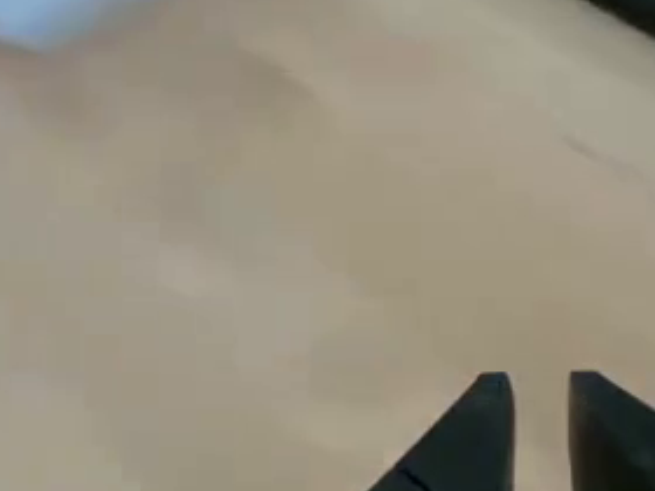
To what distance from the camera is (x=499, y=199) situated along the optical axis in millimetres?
269

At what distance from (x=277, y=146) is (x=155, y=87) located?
0.073 meters

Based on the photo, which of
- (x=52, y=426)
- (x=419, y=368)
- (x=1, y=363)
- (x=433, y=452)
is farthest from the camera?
(x=1, y=363)

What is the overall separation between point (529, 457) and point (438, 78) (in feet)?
0.541

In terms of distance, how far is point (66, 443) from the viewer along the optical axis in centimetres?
26.0

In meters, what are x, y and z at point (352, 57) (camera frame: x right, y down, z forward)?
(0.012, -0.081, 0.332)

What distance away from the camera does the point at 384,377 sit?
242 millimetres

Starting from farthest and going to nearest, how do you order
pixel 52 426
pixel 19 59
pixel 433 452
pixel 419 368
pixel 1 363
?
pixel 19 59
pixel 1 363
pixel 52 426
pixel 419 368
pixel 433 452

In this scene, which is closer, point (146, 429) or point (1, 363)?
point (146, 429)

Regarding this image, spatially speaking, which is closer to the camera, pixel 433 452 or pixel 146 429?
pixel 433 452

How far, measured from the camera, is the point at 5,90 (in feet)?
1.236

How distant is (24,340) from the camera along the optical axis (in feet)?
0.950

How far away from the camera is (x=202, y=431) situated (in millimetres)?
249

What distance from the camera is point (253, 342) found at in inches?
10.35

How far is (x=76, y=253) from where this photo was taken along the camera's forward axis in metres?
0.307

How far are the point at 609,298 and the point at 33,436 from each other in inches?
7.65

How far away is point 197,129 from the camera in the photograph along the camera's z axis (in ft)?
1.082

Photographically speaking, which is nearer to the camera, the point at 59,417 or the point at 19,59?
the point at 59,417

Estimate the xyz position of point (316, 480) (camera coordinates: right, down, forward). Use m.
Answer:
(-0.002, 0.071, 0.229)

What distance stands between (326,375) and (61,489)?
8.9 centimetres

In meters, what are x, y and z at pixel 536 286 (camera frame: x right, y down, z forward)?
(0.070, 0.014, 0.245)

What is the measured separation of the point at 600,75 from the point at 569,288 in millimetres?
100

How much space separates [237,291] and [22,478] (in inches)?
3.51
